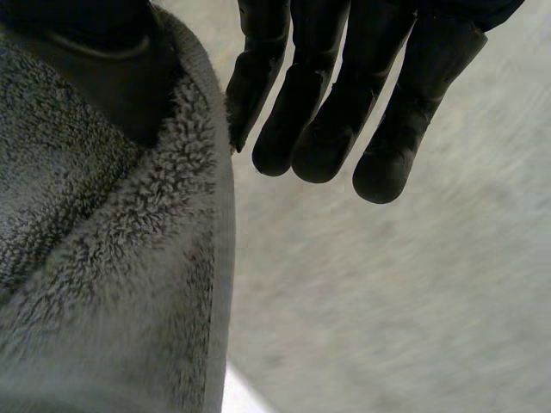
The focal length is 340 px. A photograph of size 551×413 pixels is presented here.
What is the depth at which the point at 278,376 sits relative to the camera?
2.072ft

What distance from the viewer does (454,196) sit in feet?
1.985

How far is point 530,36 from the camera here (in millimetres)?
610

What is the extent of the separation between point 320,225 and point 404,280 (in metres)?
0.178

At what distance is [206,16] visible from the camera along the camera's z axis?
79.7cm

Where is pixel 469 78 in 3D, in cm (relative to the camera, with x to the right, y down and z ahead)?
(36.9, -23.4, 62.9)

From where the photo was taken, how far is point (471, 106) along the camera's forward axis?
62.0 cm

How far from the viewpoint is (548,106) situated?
0.585 metres

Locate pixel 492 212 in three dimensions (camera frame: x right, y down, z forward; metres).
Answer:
(0.381, 0.015, 0.583)

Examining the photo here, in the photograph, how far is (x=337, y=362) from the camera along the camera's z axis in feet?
1.999

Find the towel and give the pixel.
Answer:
[103,284]

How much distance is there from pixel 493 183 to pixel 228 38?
62.4cm

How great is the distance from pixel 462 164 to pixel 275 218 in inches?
14.15

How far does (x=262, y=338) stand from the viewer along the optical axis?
64.9 cm

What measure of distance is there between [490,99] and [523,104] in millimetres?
54
